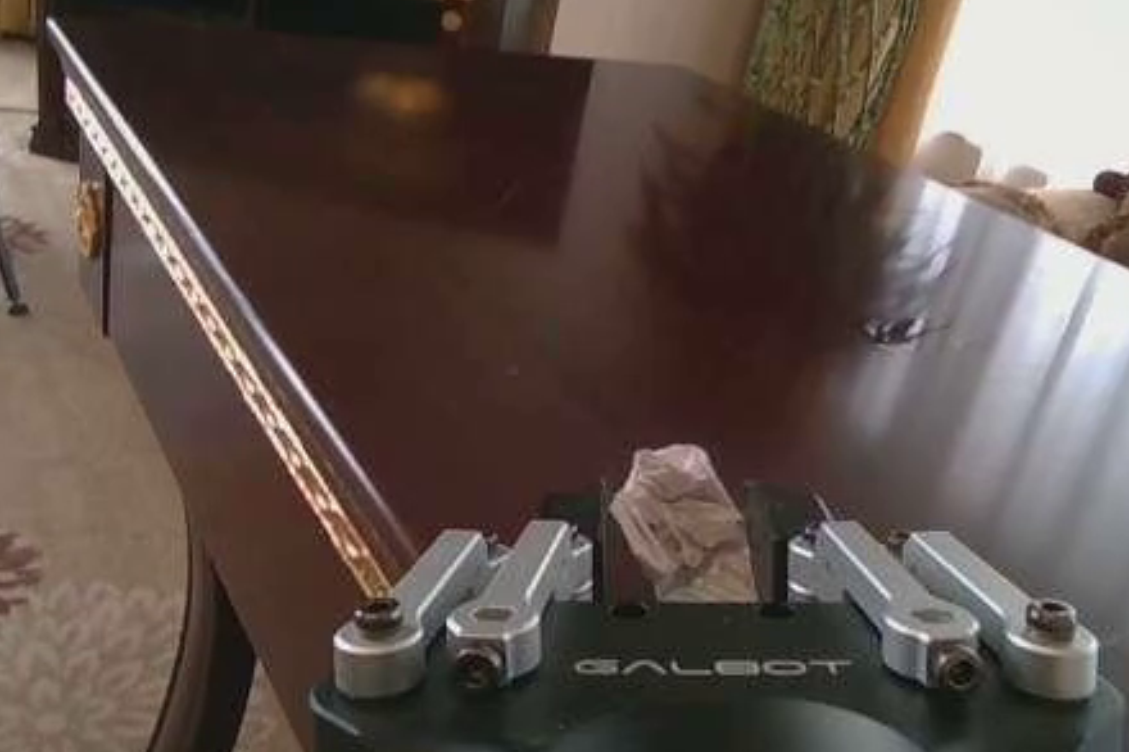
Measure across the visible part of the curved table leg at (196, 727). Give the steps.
True size ≈ 5.6 cm
Edge pixels: (159, 717), (235, 739)
Size in pixels = √((235 - 159)² + (739 - 717)²) = 79 px
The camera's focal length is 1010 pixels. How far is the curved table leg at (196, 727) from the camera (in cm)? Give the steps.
Depth = focal length × true size / size in pixels = 1010 × 5.6 / 79 = 71.6 cm
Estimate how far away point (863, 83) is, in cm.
210.9
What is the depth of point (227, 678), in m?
0.671
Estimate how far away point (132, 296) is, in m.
0.488
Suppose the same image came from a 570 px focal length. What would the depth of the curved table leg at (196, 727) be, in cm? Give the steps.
Depth = focal length × true size / size in pixels = 570 × 5.6 / 79 = 40.4 cm
